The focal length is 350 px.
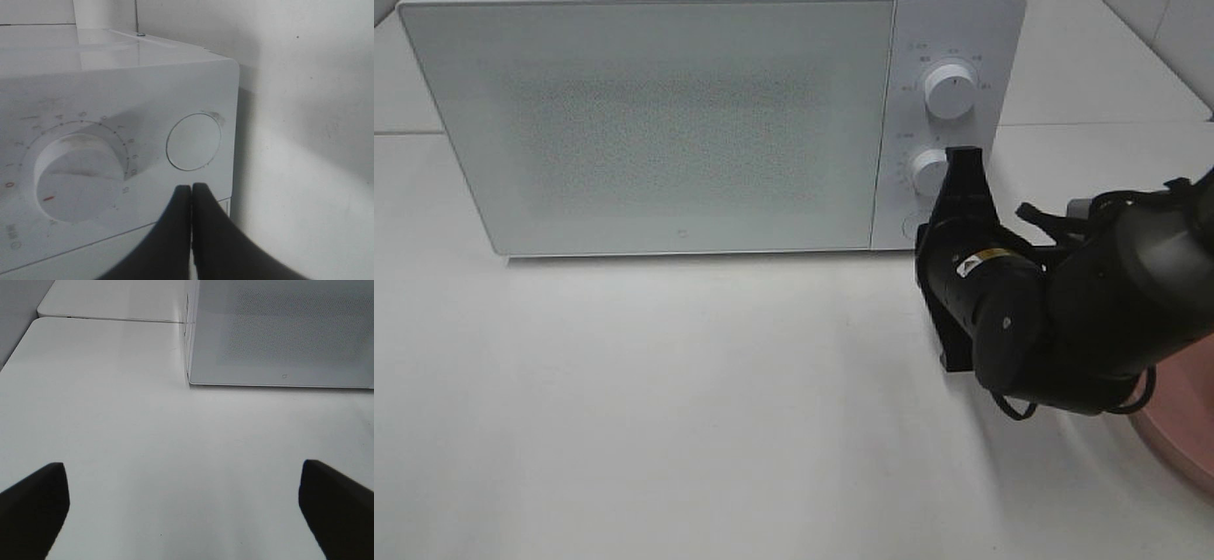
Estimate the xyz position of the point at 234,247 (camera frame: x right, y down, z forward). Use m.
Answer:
(0.012, 0.025, 0.083)

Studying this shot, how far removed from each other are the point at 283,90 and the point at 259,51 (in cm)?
2.8

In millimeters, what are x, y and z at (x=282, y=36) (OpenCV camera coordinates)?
(47, -51, 171)

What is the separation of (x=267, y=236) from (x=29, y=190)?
13.4 cm

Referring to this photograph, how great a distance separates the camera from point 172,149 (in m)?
0.182

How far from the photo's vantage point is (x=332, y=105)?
15.0 cm

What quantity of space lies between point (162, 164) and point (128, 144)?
2.3 centimetres

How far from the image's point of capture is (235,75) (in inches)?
7.40

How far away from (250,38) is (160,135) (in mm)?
74

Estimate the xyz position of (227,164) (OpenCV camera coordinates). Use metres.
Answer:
(0.024, 0.013, 0.205)

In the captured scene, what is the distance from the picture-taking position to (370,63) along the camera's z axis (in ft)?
0.432

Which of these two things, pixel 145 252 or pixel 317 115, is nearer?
pixel 145 252

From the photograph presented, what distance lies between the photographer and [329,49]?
0.147 metres

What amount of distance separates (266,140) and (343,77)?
0.059 metres

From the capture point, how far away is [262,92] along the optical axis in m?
0.190

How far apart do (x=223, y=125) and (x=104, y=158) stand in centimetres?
7.5

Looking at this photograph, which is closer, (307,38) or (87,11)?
(307,38)

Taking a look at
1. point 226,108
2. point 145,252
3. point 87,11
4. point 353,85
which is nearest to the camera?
point 145,252

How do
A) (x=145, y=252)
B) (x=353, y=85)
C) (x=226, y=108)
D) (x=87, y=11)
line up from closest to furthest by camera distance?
(x=145, y=252) → (x=353, y=85) → (x=226, y=108) → (x=87, y=11)

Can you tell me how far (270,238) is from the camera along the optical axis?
0.207 m

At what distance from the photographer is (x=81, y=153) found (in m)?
0.140

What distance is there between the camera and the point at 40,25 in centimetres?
72.8

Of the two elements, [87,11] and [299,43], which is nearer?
[299,43]
